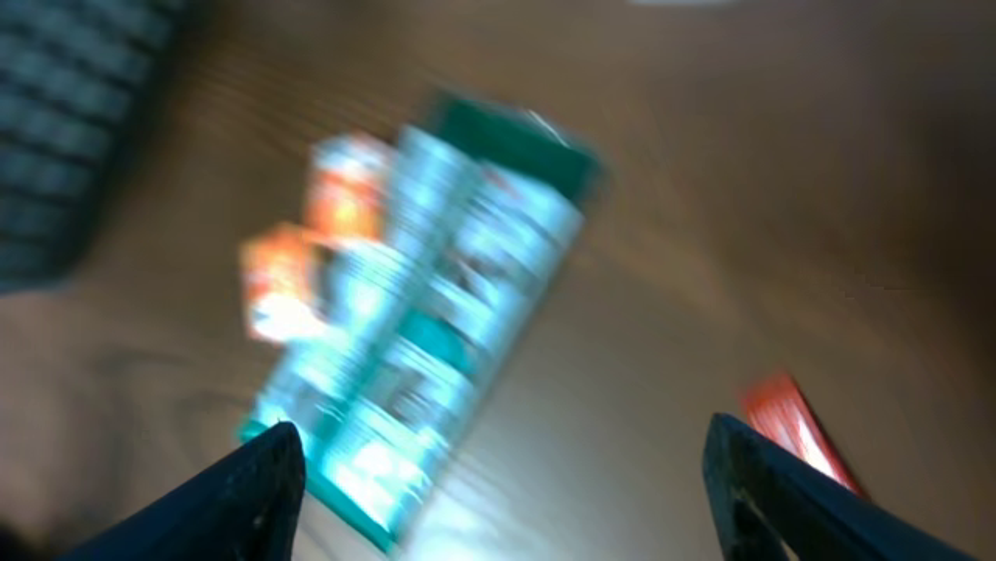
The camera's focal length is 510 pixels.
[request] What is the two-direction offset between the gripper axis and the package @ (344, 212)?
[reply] 104 millimetres left and 32 millimetres down
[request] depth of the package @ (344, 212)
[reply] 348 millimetres
